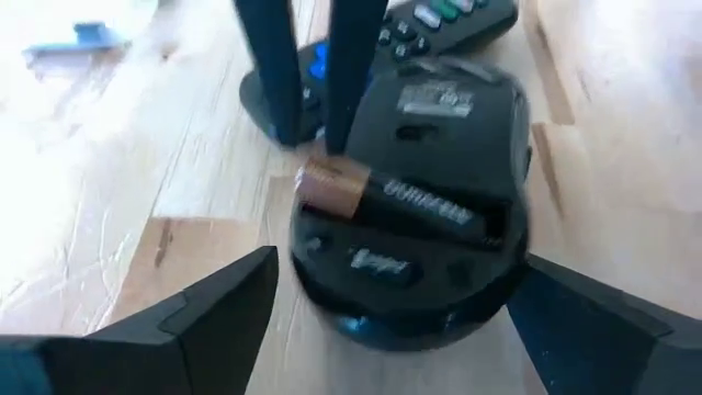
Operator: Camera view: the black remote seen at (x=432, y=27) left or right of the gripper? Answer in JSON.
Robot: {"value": "right"}
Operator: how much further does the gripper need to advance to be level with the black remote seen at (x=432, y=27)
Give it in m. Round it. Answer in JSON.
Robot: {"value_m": 0.08}
